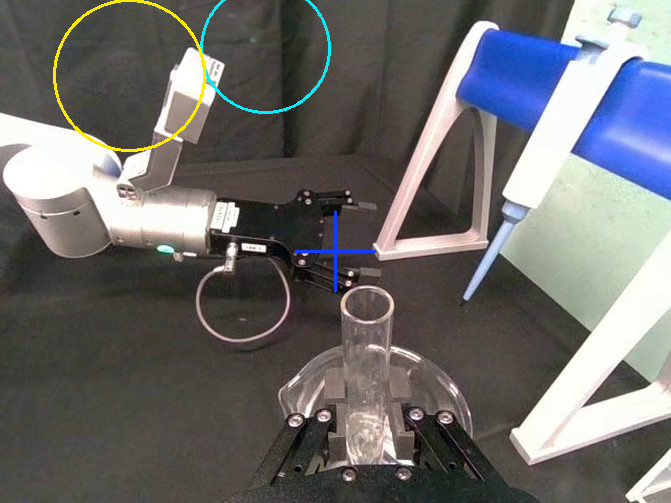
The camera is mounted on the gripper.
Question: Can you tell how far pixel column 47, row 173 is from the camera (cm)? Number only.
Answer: 30.5

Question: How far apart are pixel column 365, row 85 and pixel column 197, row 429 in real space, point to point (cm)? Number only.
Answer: 63.2

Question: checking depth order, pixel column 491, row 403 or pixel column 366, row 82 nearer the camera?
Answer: pixel column 491, row 403

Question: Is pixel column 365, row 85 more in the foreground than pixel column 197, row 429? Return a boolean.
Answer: False

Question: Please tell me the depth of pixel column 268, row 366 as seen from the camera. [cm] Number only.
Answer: 37.2

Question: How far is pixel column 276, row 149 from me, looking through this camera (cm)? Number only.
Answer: 76.0

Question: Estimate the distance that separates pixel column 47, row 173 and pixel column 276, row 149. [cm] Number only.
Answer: 48.5

